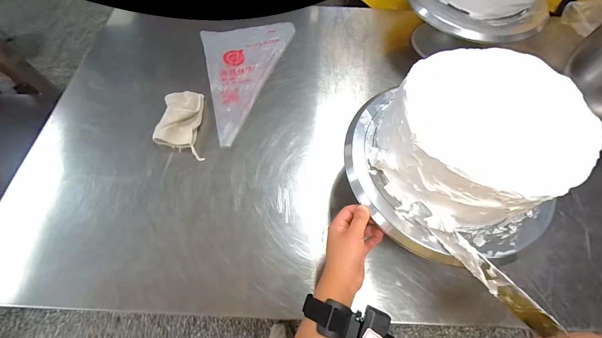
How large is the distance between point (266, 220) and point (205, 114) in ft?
0.900

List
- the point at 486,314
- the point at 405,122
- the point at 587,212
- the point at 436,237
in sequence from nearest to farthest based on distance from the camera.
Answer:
the point at 405,122 → the point at 436,237 → the point at 486,314 → the point at 587,212

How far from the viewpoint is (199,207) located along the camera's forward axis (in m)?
0.484

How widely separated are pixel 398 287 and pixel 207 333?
94.4 cm

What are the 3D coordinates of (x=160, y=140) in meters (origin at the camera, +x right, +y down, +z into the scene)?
(-0.283, -0.057, 0.517)

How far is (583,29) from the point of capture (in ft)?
2.163

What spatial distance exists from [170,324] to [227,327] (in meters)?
0.233

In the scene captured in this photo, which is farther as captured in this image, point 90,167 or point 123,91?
point 123,91

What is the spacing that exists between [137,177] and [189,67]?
288 millimetres

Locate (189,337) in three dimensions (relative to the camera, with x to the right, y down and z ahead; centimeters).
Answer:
(-44.8, 67.6, 103.2)

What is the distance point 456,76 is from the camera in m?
0.317

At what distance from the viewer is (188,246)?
1.489 ft

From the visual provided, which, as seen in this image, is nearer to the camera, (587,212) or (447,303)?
(447,303)

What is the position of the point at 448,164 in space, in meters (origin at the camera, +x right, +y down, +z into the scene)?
(0.148, -0.004, 0.259)

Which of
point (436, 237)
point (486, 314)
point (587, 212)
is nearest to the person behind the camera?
point (436, 237)

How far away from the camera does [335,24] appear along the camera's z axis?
2.292 feet

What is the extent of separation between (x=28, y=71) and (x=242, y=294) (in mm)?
1525

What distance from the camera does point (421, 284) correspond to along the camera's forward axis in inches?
16.88

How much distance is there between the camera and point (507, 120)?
11.68 inches

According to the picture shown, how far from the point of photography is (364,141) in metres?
0.387

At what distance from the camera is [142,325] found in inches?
40.98

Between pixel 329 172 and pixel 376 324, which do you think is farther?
pixel 329 172

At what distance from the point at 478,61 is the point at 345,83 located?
321 mm
